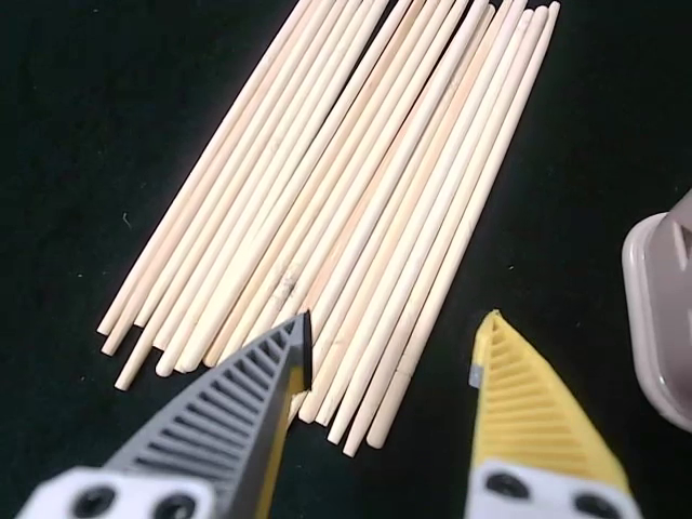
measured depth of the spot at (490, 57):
19.8 cm
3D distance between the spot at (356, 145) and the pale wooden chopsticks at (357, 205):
2.6 cm
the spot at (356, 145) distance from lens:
19.0 cm
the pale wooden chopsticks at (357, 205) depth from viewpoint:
18.1 cm
